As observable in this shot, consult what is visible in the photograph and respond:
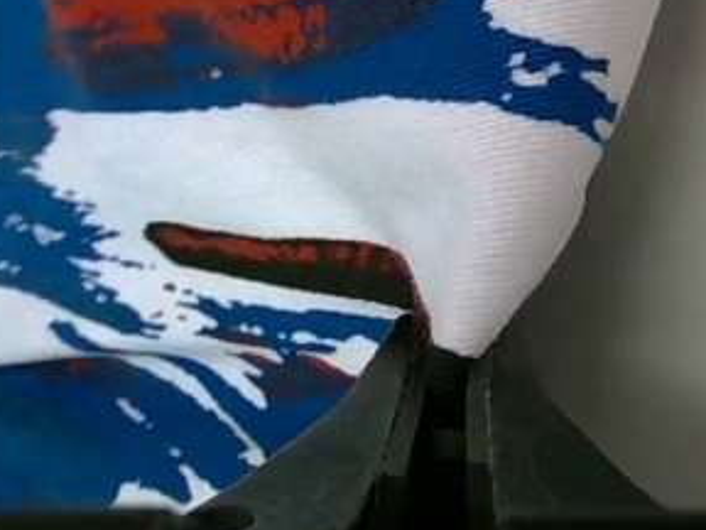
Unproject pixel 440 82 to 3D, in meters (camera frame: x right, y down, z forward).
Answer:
(0.013, -0.027, 0.141)

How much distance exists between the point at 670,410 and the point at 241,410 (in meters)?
0.085

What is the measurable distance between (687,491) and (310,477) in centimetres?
12.0

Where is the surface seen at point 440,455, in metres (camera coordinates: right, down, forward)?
(0.009, 0.019, 0.101)

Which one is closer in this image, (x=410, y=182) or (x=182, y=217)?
(x=410, y=182)

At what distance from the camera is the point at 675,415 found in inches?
7.14

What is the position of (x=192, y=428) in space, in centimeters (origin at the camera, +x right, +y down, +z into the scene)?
(-3.3, 3.4, 21.4)

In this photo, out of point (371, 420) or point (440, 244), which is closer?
point (371, 420)

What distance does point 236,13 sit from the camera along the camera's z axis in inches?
7.05

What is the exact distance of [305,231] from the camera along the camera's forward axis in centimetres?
17.5

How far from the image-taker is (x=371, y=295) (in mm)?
166

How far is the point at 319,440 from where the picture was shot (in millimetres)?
96

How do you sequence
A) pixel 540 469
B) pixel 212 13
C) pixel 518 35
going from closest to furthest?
pixel 540 469 → pixel 518 35 → pixel 212 13

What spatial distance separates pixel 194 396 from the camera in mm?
213

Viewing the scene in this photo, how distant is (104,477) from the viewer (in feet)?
0.780

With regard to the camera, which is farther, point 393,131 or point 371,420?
point 393,131

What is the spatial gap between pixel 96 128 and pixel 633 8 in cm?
13.2

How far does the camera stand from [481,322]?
131mm

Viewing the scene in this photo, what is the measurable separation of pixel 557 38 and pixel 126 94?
111 millimetres

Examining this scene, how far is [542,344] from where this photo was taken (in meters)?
0.200

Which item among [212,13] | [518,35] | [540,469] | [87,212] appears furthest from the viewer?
[87,212]
